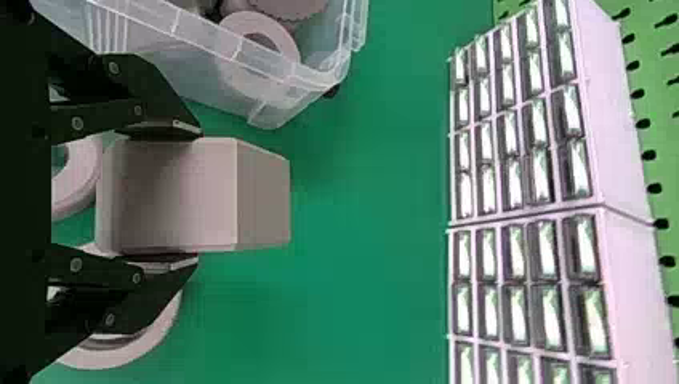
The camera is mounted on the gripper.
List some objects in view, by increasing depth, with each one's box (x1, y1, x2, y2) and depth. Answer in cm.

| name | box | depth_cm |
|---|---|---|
| white round roll | [58, 243, 183, 370] | 25.8 |
| white round roll | [51, 136, 102, 221] | 27.1 |
| clear plastic bin | [32, 0, 368, 130] | 31.1 |
| white round roll | [218, 11, 301, 109] | 32.9 |
| white drawer organizer | [447, 0, 677, 384] | 40.3 |

